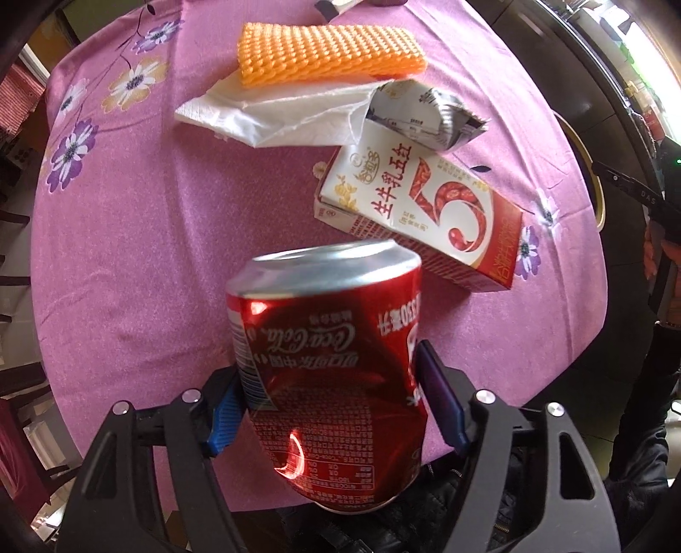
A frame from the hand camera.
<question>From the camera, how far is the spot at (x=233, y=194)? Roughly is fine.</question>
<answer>0.14 m.</answer>
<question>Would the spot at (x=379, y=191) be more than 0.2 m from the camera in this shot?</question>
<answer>No.</answer>
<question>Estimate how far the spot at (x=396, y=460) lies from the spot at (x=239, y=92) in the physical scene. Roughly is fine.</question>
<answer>0.22 m.</answer>
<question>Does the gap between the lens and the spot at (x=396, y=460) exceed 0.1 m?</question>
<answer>No.</answer>
